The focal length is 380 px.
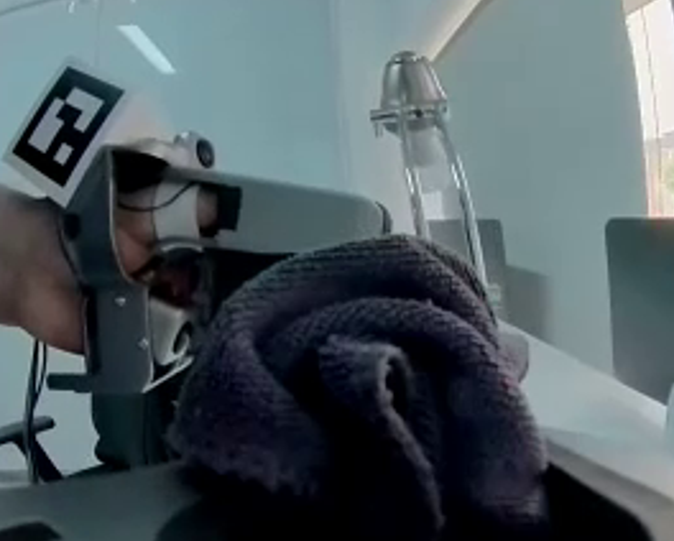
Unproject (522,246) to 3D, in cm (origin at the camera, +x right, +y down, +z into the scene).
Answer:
(52.3, -6.6, 100.8)

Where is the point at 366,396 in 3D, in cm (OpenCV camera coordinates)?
(0.5, 2.4, 7.3)

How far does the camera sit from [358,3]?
1.719 metres

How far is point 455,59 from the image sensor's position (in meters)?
1.295

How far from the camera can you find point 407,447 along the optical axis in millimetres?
73

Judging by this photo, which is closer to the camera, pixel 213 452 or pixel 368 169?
pixel 213 452

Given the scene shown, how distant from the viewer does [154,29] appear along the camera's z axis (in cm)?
171.6

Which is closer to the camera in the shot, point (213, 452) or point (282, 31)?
point (213, 452)

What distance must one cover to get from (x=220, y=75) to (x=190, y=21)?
0.334 m

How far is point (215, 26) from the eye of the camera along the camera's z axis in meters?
1.730

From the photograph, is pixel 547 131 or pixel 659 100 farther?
pixel 547 131

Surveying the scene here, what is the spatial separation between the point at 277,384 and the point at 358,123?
1881 mm

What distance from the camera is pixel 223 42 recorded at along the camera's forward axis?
1.742 metres

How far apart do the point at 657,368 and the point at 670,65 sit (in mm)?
574

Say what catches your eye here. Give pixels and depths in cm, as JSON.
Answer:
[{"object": "bunched cloth", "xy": [368, 373], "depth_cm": 7.4}]

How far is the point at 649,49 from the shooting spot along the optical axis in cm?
48.8

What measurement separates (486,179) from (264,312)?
1.252 meters

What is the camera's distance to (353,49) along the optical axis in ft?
5.765
